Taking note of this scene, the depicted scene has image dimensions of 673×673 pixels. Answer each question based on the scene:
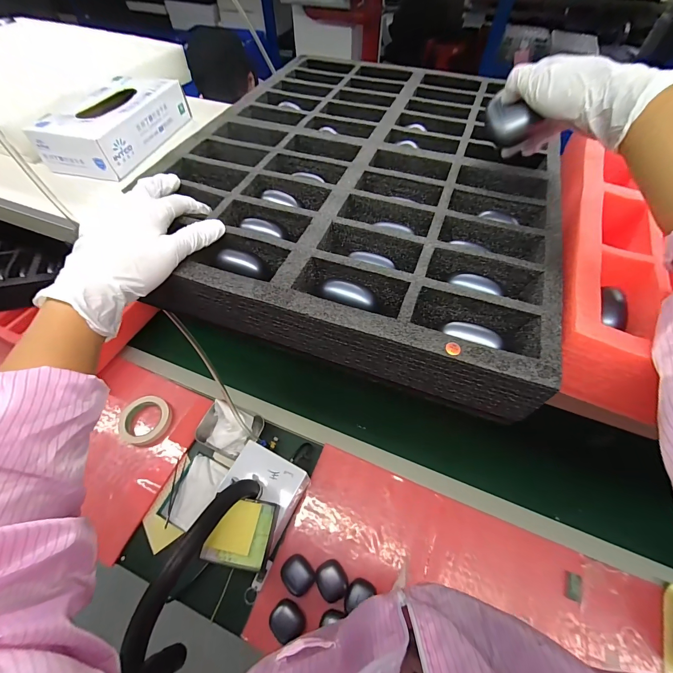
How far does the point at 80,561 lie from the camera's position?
243 mm

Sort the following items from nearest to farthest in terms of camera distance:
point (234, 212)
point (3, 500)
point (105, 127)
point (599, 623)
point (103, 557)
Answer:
point (3, 500) → point (234, 212) → point (105, 127) → point (599, 623) → point (103, 557)

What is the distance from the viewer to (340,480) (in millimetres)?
673

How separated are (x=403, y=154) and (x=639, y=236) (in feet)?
0.859

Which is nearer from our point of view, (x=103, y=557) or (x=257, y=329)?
(x=257, y=329)

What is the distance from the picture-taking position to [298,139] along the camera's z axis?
0.404 metres

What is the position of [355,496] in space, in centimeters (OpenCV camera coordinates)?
(3.9, 33.1, 65.4)

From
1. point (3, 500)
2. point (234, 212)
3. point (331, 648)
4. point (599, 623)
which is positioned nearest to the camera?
point (3, 500)

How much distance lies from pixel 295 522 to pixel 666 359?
63.0 cm

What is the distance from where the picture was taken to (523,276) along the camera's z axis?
10.84 inches

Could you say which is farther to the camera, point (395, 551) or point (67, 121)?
point (395, 551)

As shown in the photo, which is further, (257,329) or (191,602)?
(191,602)

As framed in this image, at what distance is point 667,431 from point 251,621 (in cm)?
66.7

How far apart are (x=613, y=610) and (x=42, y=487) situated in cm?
85.5

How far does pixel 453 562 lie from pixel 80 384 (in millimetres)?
661

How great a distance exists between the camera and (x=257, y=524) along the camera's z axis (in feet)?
1.773

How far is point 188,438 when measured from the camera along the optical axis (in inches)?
29.44

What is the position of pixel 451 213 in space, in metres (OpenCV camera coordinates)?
(0.113, -0.121, 0.311)

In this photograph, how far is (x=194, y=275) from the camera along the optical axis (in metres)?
0.268

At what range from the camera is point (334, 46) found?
2.195 meters

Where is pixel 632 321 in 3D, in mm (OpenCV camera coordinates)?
(253, -13, 271)

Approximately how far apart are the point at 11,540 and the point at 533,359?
0.352 m

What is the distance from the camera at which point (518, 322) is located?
0.255 metres
